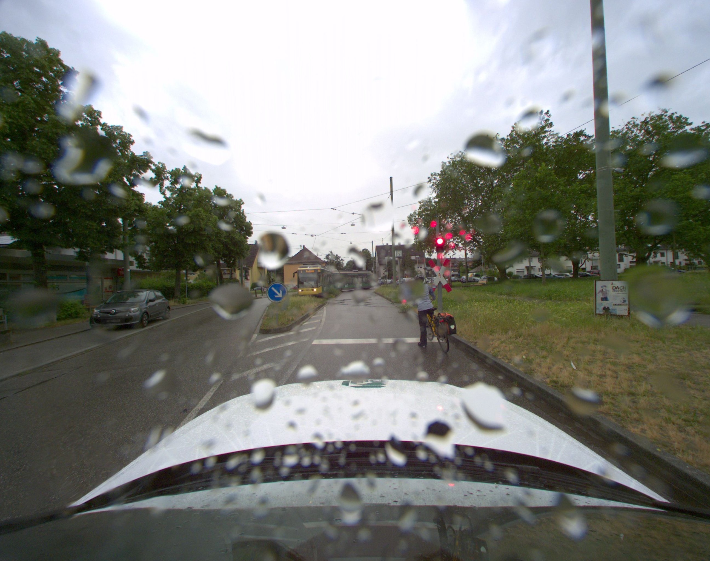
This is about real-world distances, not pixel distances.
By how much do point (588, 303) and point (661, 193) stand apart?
29.6 m

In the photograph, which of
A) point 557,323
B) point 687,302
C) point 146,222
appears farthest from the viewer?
point 146,222

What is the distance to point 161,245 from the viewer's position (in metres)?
20.3

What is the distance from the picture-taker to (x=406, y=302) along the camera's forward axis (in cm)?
1221

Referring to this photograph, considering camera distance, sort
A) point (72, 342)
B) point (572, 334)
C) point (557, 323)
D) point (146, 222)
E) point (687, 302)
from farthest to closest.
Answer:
point (146, 222) → point (687, 302) → point (72, 342) → point (557, 323) → point (572, 334)

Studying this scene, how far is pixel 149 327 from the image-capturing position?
10.8 m

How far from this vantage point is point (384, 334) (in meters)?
7.46

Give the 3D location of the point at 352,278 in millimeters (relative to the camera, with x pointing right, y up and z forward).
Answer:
(-1246, 120, 43206)

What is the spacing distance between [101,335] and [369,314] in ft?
31.5

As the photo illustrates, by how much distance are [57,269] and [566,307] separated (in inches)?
1154

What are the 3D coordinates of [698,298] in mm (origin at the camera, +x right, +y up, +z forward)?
(13133, -742, 10323)

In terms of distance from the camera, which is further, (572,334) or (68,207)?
(68,207)

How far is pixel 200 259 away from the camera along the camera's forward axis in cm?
2641

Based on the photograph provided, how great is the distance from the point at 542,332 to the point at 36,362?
11705 mm

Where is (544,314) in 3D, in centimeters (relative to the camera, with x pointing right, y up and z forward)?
(476, -91, 686)

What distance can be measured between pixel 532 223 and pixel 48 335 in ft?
87.8

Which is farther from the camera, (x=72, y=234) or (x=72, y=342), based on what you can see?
(x=72, y=234)

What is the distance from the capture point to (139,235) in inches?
852

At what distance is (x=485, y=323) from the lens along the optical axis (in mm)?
6999

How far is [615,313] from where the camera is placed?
666 cm

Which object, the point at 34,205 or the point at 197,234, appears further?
the point at 197,234

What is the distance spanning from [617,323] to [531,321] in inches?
68.0

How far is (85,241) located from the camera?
13616 mm
